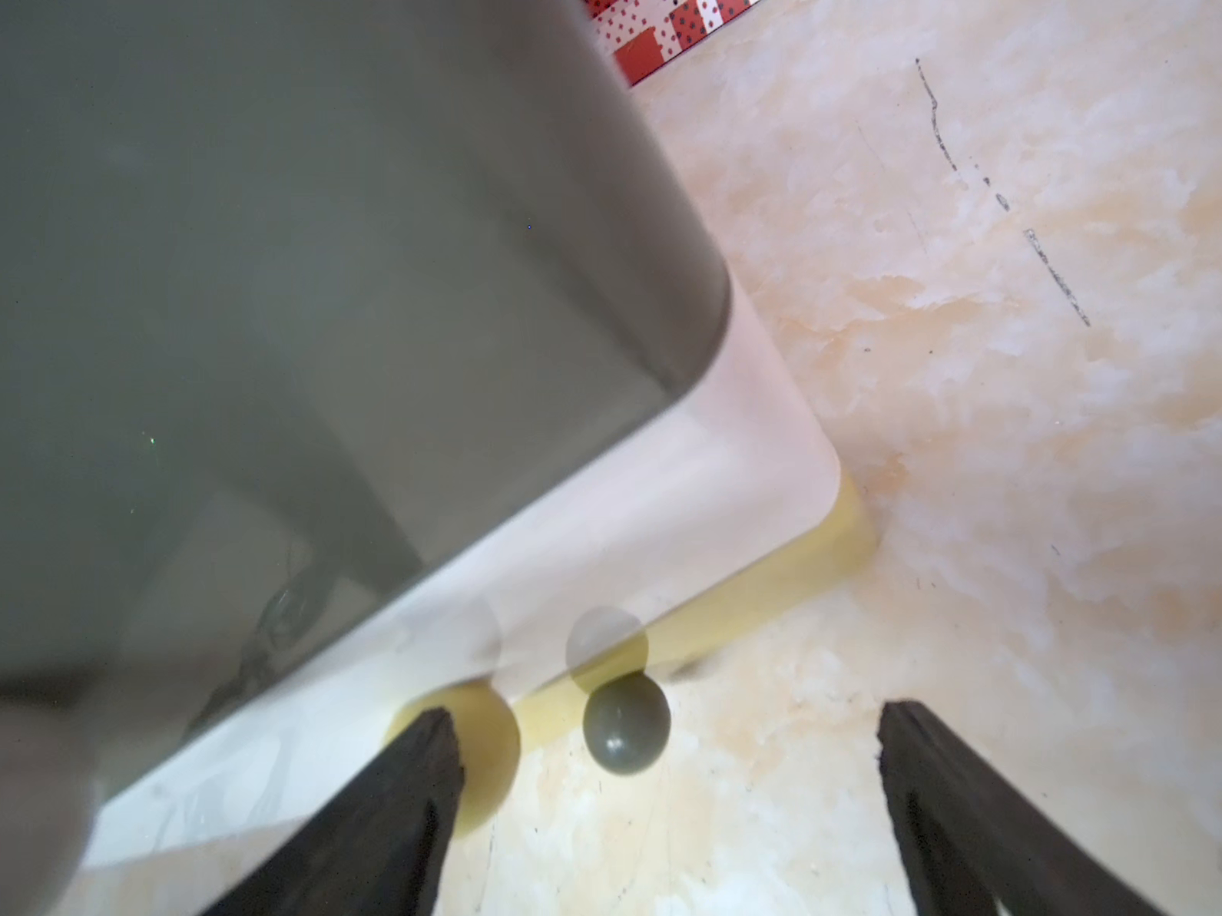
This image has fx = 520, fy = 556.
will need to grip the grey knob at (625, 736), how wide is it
It measures about 2.8cm.
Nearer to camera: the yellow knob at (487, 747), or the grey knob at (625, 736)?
I'd say the yellow knob.
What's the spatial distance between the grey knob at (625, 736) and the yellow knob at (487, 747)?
Approximately 6.2cm.
